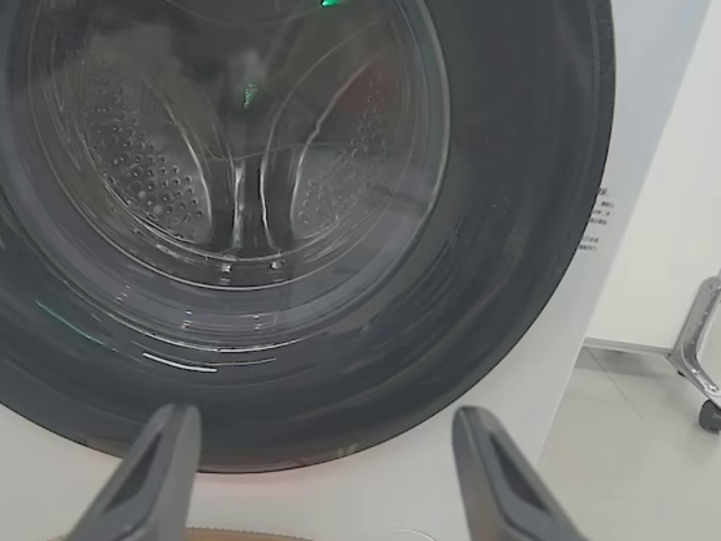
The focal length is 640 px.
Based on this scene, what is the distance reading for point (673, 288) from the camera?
115.5 centimetres

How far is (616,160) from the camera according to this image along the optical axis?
1.462 feet

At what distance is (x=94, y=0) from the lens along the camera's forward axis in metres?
0.417

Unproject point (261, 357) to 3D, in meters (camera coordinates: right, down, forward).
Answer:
(-0.069, 0.062, 0.447)

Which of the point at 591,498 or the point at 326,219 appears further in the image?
the point at 591,498

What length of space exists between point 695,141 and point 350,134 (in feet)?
2.696

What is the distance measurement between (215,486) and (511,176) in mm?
331

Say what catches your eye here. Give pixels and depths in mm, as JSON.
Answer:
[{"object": "perforated steel drum", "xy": [115, 174], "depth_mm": 463}]

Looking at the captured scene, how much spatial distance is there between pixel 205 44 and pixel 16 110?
0.129 meters

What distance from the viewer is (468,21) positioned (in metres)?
0.390

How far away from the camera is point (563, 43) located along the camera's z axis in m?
0.384

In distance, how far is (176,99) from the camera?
1.470 feet

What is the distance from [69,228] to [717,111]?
994 millimetres

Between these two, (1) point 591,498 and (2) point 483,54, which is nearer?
(2) point 483,54

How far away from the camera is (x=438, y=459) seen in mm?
523

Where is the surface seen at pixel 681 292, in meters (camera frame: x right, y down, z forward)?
(0.575, 0.042, 1.160)

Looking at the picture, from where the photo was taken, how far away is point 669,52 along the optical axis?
42.4 cm
